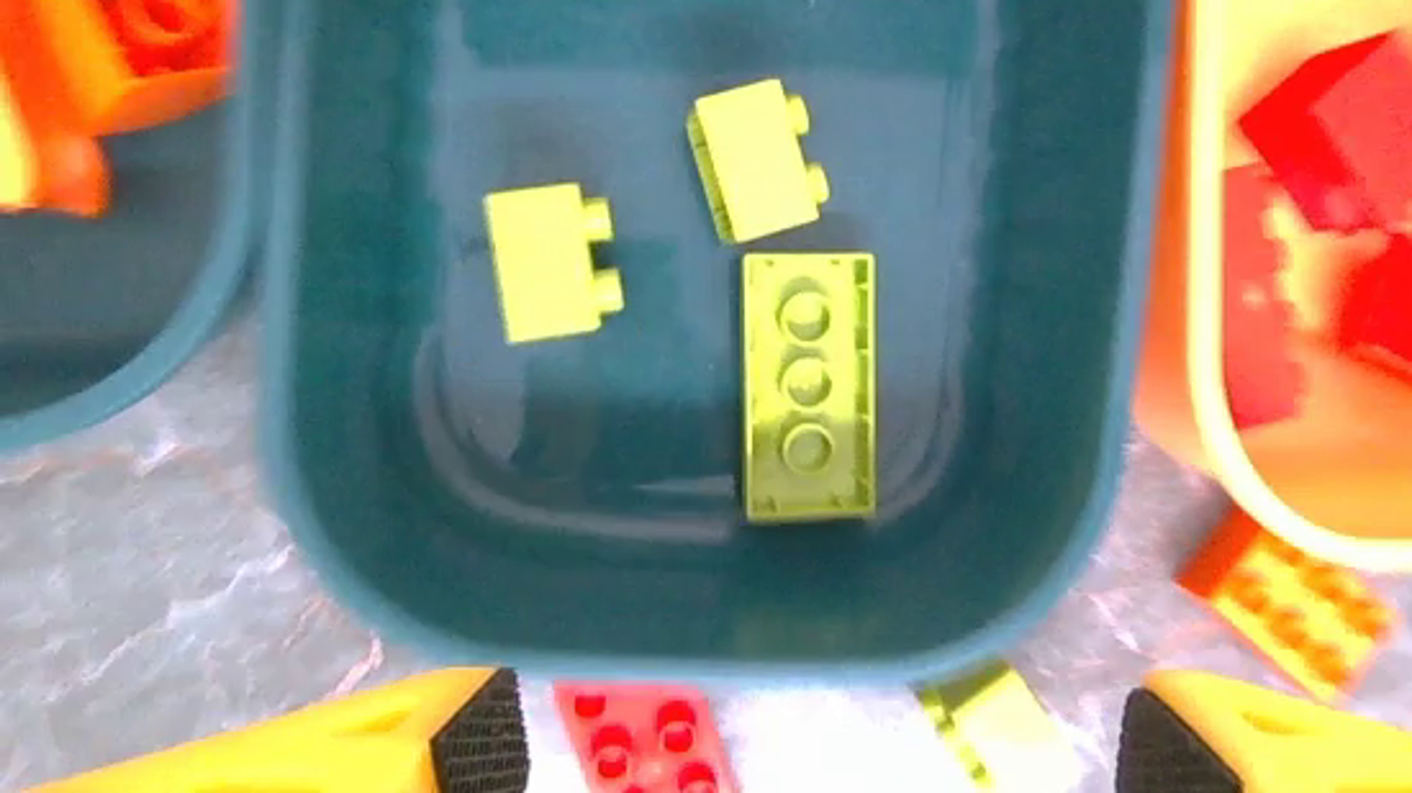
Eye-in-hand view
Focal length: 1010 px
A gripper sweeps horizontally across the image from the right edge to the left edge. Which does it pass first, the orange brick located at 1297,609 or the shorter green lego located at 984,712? the orange brick
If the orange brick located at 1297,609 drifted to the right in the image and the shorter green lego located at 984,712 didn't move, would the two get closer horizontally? no
